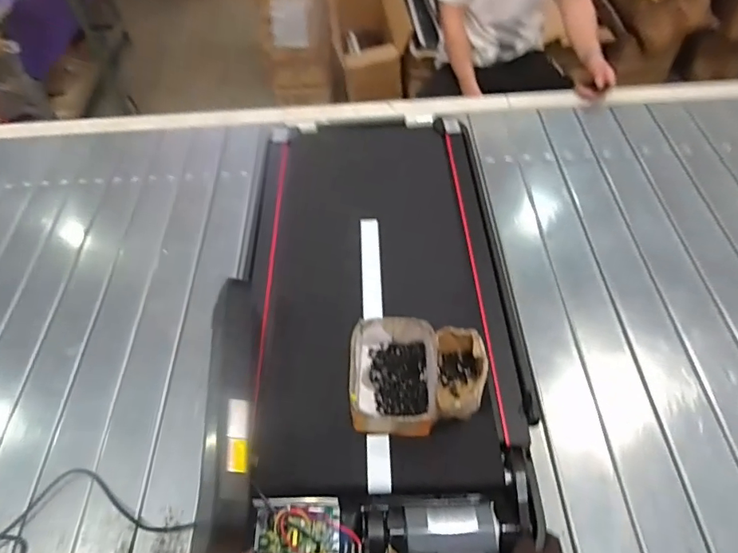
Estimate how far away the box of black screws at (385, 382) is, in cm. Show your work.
Edge pixels: (393, 317), (393, 435)
Actual size ≈ 20.0 cm
Apparent size = 435 - 317 = 118 px
Focal length ≈ 490 px
Depth = focal length * actual size / apparent size = 490 * 20.0 / 118 = 83.1 cm
